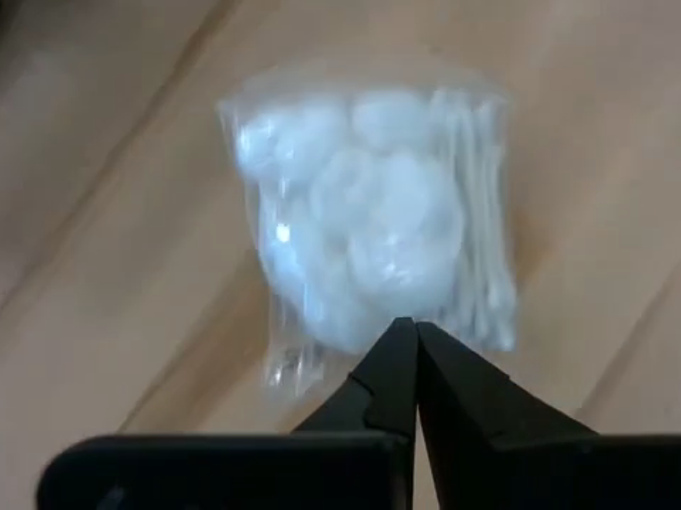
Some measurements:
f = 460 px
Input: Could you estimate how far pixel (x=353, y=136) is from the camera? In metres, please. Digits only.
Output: 0.141
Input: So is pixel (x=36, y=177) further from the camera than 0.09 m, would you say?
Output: yep
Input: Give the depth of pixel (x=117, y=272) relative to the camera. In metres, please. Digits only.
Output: 0.163
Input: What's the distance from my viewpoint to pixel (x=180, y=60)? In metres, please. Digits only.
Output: 0.164
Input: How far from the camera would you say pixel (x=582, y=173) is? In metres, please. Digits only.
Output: 0.165
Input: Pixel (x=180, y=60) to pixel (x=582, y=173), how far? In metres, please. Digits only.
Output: 0.150
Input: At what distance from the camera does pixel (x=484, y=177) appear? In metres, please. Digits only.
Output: 0.148
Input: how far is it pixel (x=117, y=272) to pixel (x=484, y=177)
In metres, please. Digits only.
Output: 0.128
